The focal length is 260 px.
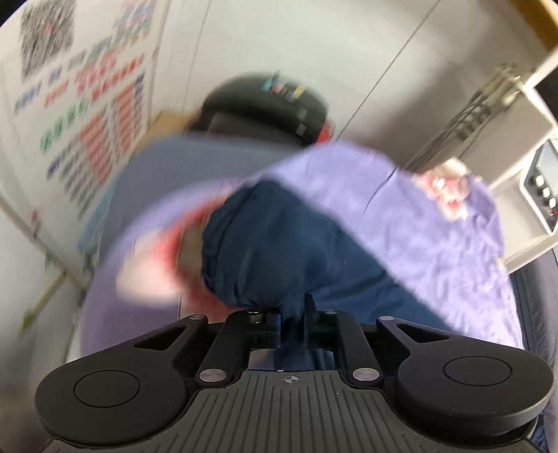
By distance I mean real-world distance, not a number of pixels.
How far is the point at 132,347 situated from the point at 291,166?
241 millimetres

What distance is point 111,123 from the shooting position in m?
0.48

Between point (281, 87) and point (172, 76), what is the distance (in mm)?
427

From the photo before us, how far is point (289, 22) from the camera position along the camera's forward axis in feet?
1.81

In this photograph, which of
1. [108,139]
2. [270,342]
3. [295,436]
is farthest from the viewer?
[108,139]

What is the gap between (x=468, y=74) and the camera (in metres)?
0.53

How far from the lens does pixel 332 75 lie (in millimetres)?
677

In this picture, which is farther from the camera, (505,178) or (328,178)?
(505,178)

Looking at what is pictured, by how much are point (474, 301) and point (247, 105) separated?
2.136ft

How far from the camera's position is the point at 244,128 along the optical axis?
0.60m

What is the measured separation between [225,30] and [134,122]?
1.309 ft

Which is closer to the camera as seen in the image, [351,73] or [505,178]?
[505,178]

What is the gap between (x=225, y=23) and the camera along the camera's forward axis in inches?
22.36

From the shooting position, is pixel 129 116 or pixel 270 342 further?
pixel 129 116

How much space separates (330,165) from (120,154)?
2.077 feet

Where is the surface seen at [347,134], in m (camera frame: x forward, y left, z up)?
(0.846, -0.214, 0.369)

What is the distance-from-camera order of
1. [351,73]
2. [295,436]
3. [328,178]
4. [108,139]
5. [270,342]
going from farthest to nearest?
1. [351,73]
2. [108,139]
3. [328,178]
4. [270,342]
5. [295,436]

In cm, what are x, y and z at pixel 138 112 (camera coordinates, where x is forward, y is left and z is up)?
(58.9, 43.2, 36.4)

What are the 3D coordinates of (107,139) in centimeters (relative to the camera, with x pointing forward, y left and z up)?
(50.0, 45.6, 25.0)

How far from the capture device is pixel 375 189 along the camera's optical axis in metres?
0.31

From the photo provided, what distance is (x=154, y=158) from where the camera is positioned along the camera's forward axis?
0.828 feet

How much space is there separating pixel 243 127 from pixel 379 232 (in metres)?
0.47

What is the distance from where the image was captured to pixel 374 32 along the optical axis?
53.2 cm
